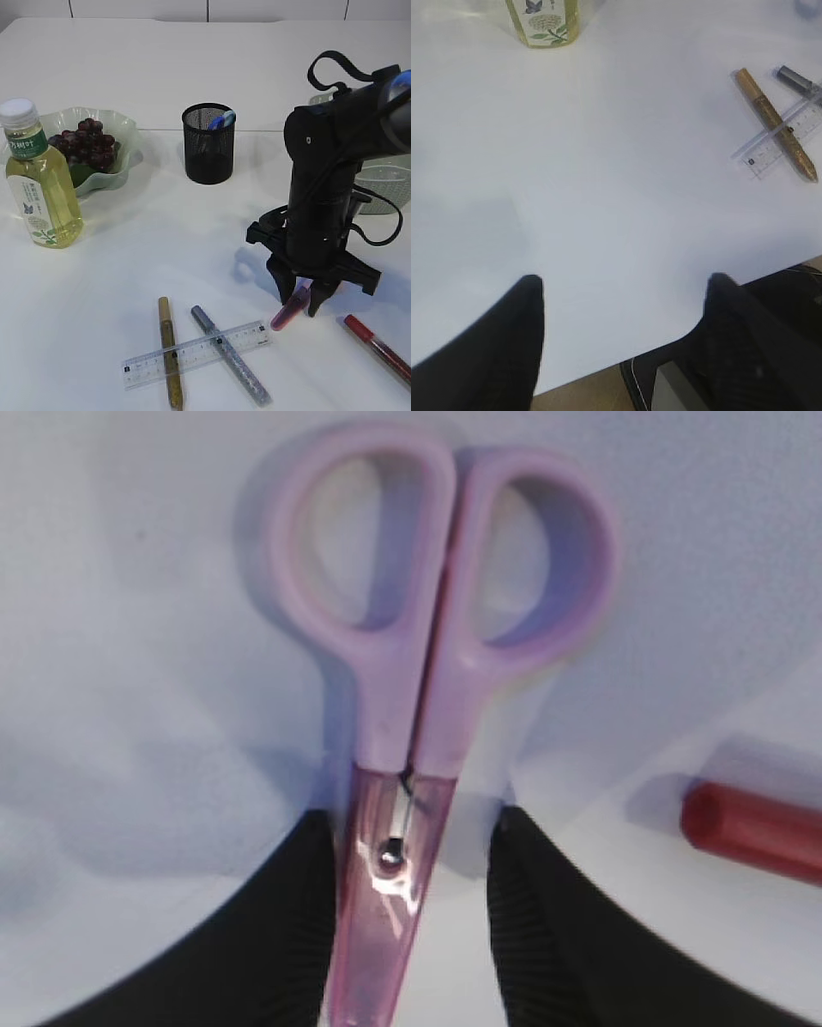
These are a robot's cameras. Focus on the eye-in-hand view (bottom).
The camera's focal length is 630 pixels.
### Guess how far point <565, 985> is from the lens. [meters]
0.071 m

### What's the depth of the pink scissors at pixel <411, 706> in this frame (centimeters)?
10.3 cm

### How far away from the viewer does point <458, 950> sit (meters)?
0.135 m

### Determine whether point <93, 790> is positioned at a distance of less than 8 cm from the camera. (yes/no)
no

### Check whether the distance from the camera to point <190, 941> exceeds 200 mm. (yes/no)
no

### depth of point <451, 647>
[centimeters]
10.0 cm

